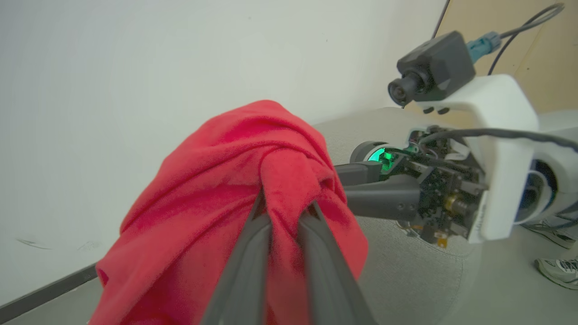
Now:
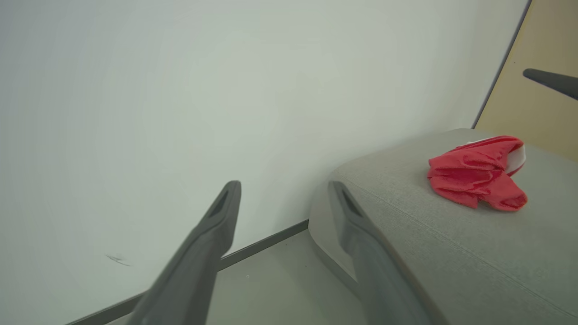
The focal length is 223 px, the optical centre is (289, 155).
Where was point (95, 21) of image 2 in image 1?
out of view
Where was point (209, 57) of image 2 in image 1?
[113, 23]
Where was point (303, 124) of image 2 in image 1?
[230, 100]
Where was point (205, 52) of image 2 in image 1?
[109, 18]
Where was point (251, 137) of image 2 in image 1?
[172, 112]
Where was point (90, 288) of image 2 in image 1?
[0, 276]
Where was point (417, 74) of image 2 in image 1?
[343, 57]
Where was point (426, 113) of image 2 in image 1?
[355, 95]
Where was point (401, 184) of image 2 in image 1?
hidden
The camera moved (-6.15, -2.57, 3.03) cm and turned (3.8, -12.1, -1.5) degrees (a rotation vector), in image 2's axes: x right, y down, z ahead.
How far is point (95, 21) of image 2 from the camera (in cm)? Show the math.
In image 1: out of view, so can't triangulate
Depth by eye ≈ 27.1 cm
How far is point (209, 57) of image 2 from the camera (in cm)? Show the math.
In image 1: (113, 23)
Lens distortion: too large to triangulate
Depth by eye ≈ 37.3 cm
